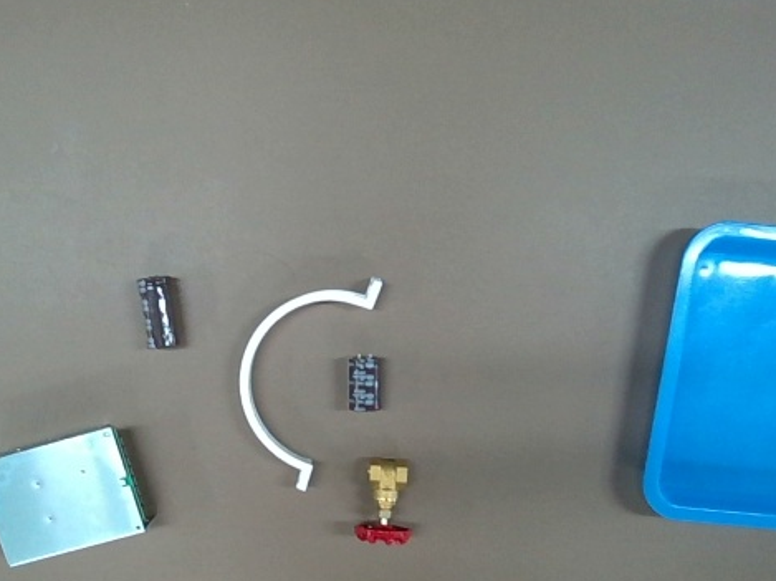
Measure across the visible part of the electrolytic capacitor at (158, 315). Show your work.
Actual size ≈ 6.1 cm
Opposite edges: (156, 276), (160, 347)
Size in pixels = √((160 - 156)² + (347 - 276)²) = 71 px
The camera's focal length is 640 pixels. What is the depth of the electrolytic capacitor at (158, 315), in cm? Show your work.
Distance = focal length × actual size / size in pixels = 640 × 6.1 / 71 = 55.0 cm
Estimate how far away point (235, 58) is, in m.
0.55
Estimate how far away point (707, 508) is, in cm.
57.2
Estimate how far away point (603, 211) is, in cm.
56.5
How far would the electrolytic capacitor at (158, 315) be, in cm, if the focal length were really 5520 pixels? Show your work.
Distance = focal length × actual size / size in pixels = 5520 × 6.1 / 71 = 474.3 cm
